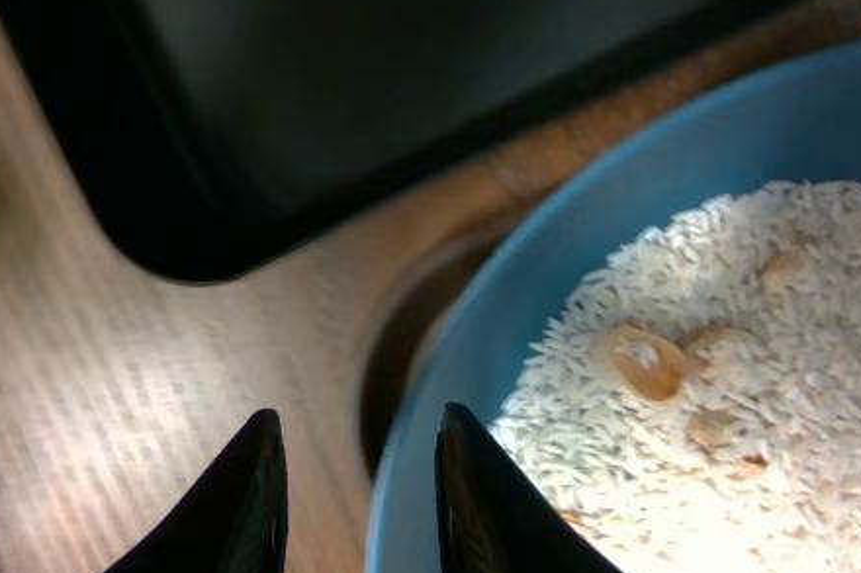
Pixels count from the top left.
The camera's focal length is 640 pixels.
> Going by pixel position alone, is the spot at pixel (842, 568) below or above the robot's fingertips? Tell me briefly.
In the image, the spot at pixel (842, 568) is below the robot's fingertips.
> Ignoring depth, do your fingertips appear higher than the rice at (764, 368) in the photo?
No.
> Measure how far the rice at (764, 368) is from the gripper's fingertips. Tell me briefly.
Estimated at 10.7cm.
